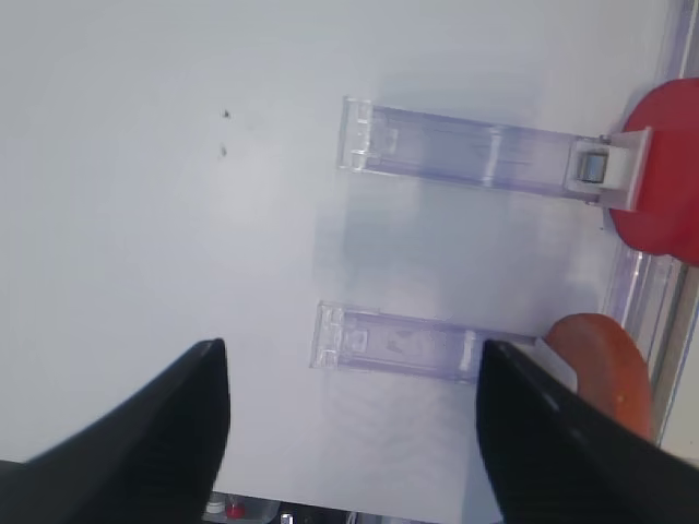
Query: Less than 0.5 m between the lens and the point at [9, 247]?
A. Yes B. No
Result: A
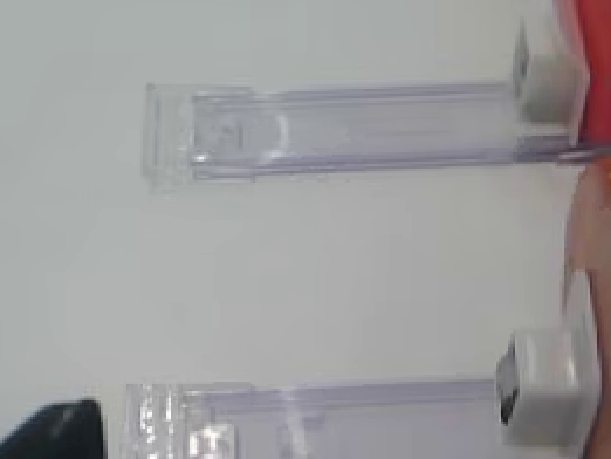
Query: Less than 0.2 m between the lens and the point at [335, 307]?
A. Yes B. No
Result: B
